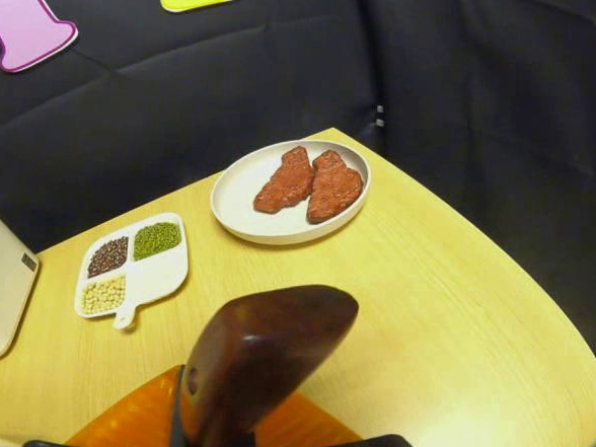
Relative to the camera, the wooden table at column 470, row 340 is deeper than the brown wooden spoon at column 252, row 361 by 16.6 cm.
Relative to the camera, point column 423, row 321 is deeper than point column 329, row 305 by 17.9 cm.
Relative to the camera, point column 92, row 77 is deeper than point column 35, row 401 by 20.5 cm.
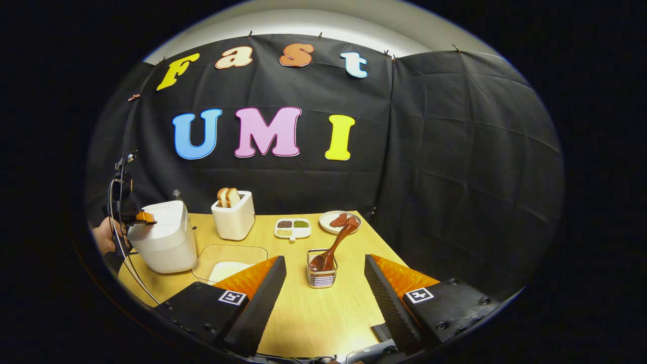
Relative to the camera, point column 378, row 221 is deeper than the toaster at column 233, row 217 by 60.2 cm.
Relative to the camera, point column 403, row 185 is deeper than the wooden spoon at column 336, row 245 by 53.9 cm.
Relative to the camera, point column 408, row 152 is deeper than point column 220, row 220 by 38.9 cm.
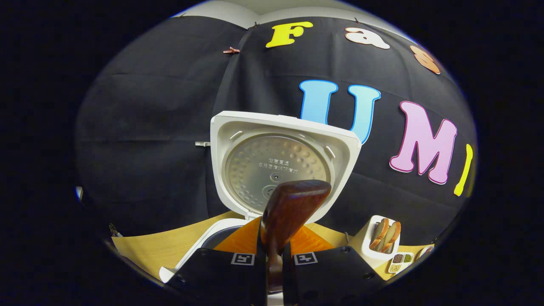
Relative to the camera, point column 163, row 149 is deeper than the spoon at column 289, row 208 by 60.1 cm.
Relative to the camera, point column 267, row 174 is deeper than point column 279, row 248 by 16.3 cm.
